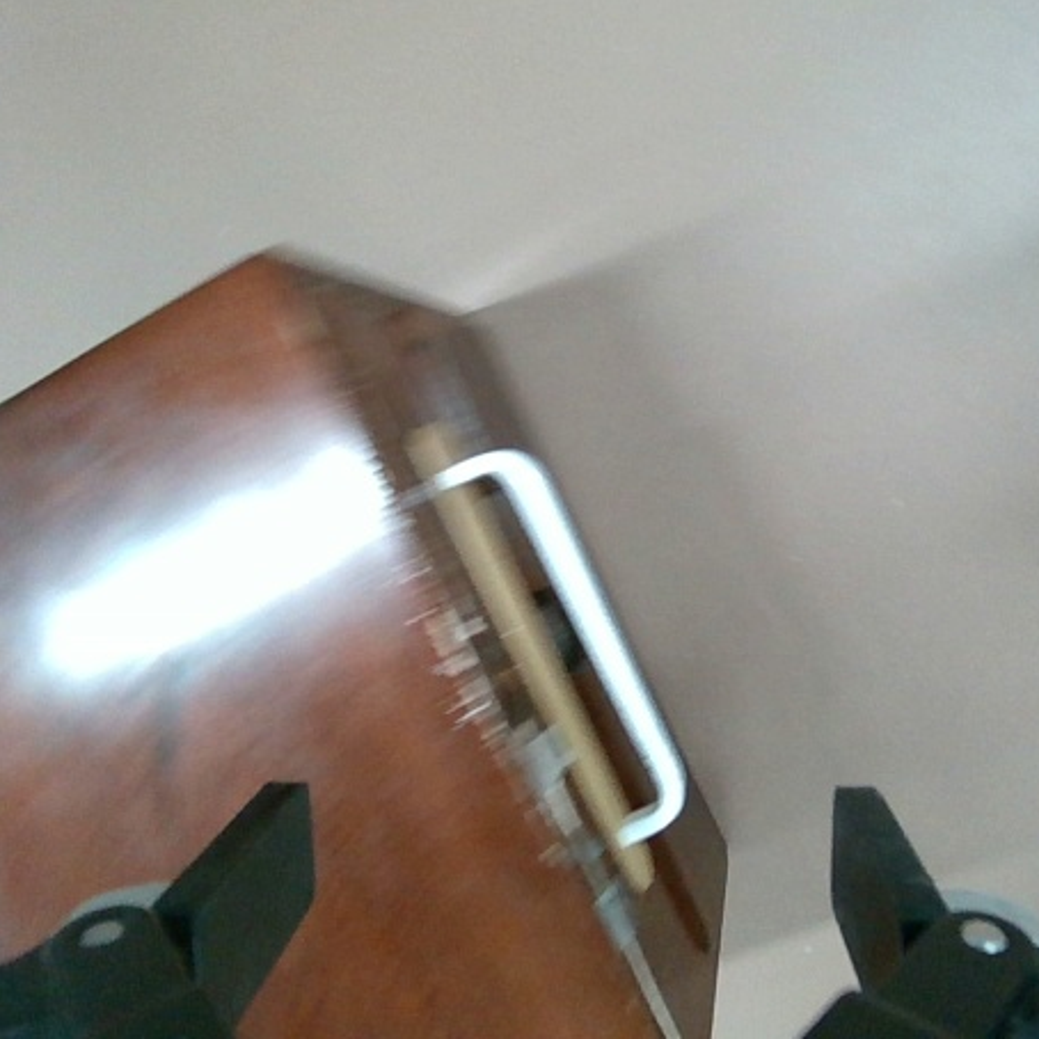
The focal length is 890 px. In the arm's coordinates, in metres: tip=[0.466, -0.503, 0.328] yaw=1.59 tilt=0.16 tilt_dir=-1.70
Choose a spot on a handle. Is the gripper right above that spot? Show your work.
Handle: at (520, 477)
Going straight down, the gripper lands at: (707, 571)
Error right in the image ≈ -0.062 m
Error up in the image ≈ 0.060 m
Image right, in the arm's axes = (cos(yaw), sin(yaw)) = (cos(1.59), sin(1.59)) = (-0.019, 1.000)
Image up, in the arm's axes = (-sin(yaw), cos(yaw)) = (-1.000, -0.019)
Move = error right × image right + error up × image up = -0.062 × (-0.019, 1.000) + 0.060 × (-1.000, -0.019) = (-0.059, -0.063) m
New position = tip + move = (0.466, -0.503) + (-0.059, -0.063) = (0.407, -0.566) m
Length of the move = √((-0.059)² + (-0.063)²) = 0.086 m
Lined up (within 0.02 m)? 0.086 ≥ 0.02, so no
